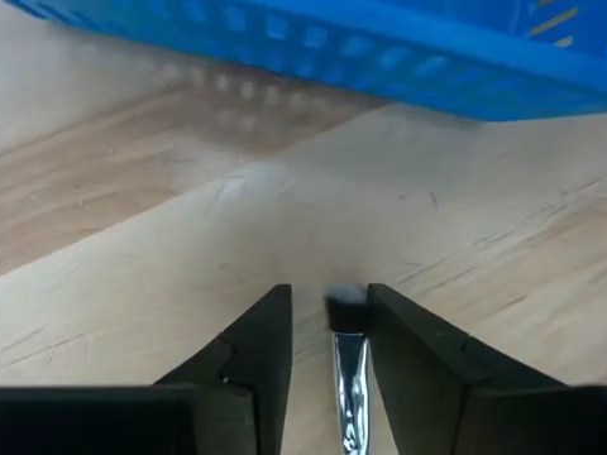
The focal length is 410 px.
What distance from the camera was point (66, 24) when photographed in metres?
0.10

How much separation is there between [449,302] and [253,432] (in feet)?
0.25

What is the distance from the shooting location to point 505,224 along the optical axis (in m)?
0.12

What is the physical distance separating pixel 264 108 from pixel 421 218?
0.171 ft

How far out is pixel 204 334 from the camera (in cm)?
10.9

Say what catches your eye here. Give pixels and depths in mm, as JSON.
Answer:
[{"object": "paintbrush", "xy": [348, 367], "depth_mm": 110}]

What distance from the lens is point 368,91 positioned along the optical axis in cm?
10.7

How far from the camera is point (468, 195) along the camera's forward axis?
0.12 meters

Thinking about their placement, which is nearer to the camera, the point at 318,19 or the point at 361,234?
the point at 318,19

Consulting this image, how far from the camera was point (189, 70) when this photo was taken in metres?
0.11

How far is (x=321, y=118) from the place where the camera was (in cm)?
11.1

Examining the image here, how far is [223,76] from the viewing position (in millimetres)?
108

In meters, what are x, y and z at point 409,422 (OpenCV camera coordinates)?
(0.020, 0.038, 0.078)

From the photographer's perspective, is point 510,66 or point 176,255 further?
point 176,255

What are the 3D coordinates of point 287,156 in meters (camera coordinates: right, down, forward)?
(-0.004, -0.019, 0.110)

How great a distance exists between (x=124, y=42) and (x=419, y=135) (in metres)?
0.08

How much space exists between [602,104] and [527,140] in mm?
54
